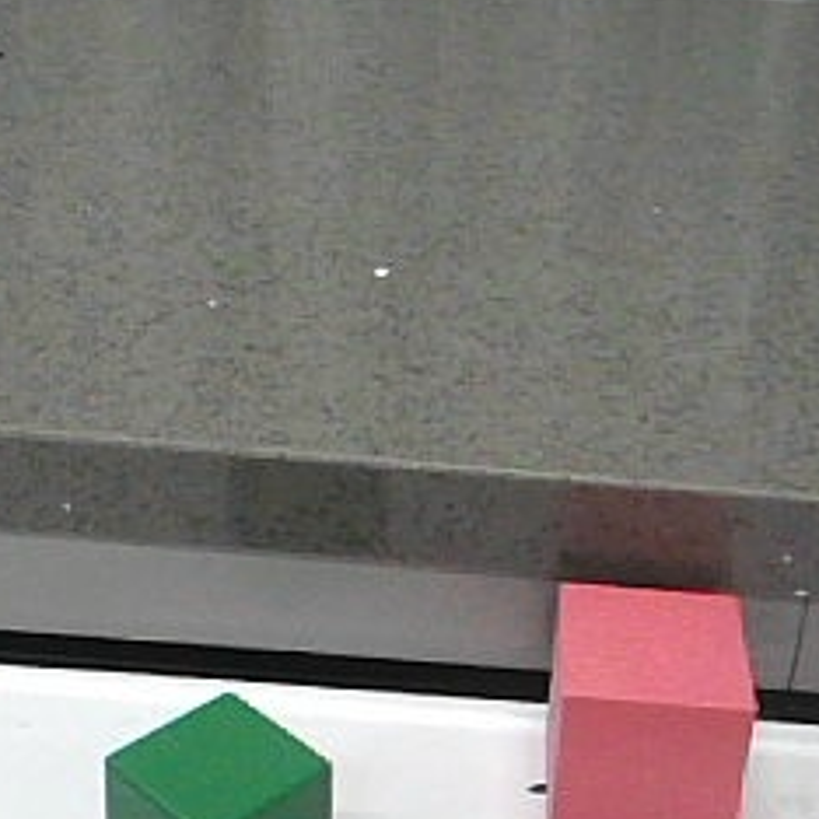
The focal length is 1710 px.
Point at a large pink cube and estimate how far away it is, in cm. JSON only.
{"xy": [649, 659], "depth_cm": 53.4}
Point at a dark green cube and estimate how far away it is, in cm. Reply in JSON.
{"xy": [222, 799], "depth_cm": 48.1}
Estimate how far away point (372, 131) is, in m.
0.845
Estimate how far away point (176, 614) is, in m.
0.606
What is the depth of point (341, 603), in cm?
59.8
